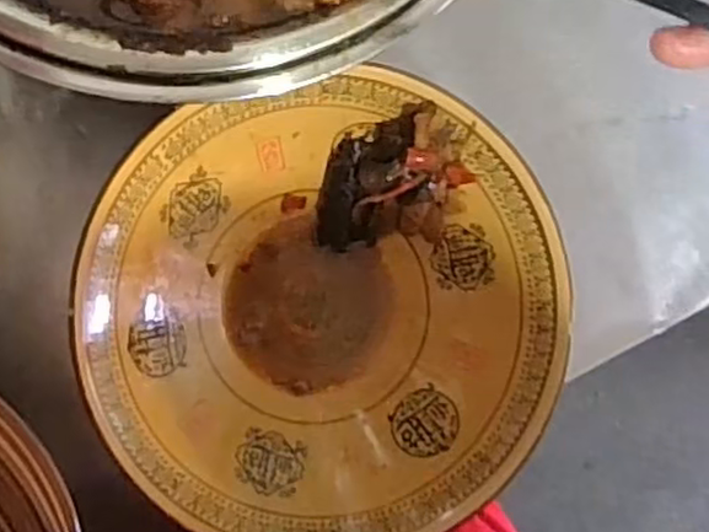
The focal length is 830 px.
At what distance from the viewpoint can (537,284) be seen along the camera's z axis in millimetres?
438

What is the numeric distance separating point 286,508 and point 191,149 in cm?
18.9

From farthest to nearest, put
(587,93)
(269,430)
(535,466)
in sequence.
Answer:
(535,466) → (587,93) → (269,430)

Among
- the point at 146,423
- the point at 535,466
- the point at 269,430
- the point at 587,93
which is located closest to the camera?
the point at 146,423

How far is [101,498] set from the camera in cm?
48.1

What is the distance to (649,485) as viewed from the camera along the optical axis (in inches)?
48.93

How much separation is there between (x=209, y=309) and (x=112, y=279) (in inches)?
2.54

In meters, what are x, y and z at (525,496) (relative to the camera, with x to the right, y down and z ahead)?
(0.275, 0.374, 1.363)

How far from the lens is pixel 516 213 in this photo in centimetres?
43.6

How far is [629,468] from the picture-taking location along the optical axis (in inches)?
49.53

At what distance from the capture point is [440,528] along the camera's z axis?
1.384 ft

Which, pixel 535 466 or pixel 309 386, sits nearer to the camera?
pixel 309 386

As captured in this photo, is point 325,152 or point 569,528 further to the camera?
point 569,528

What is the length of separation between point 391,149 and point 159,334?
15.4cm

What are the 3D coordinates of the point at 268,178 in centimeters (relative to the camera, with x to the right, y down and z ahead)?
(-4.7, -4.7, 44.7)

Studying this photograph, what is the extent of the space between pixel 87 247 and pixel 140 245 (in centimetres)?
3.0

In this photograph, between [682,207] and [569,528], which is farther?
[569,528]

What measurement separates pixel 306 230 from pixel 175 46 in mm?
192

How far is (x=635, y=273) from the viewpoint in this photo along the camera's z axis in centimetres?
52.4

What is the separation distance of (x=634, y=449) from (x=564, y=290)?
35.61 inches

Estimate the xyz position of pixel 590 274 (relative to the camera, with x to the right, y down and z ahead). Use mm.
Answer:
(146, 5, 525)

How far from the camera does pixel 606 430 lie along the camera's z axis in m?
1.266

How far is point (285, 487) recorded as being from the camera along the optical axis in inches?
17.03
